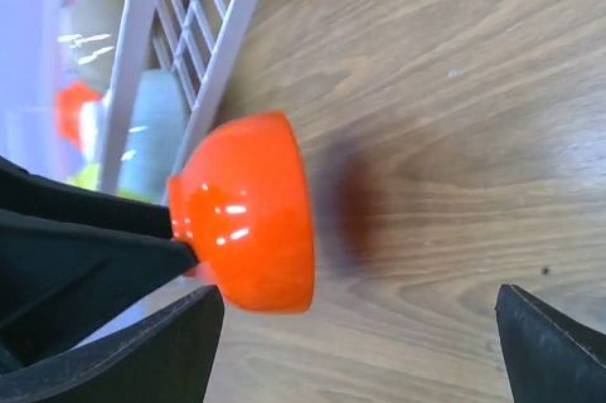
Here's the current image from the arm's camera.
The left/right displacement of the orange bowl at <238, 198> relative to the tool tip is 5.5 centimetres to the left.
